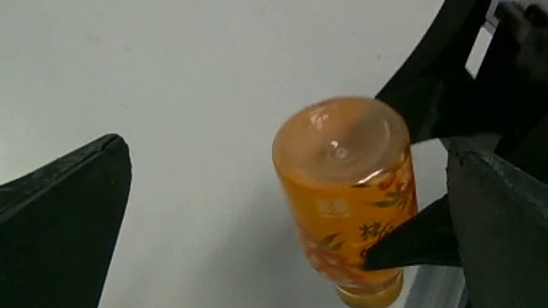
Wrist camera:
Query: Depth to the orange bottle at x=346, y=196, please. In m, please. Use a full sentence.
Result: The orange bottle at x=346, y=196 lies at roughly 0.244 metres from the camera.
Query: What's the actual width across the orange bottle at x=346, y=196 in m? Use a full sentence.
Result: Width-wise, the orange bottle at x=346, y=196 comes in at 0.058 metres.
